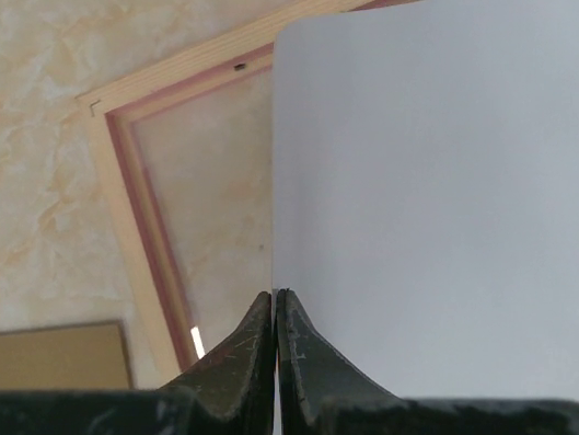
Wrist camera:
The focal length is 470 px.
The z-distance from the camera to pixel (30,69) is 0.294 metres.
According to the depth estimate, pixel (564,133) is 0.217 metres from the camera.
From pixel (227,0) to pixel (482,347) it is 0.225 metres.
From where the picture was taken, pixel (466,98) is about 0.226 metres away.
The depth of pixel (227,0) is 0.261 metres.
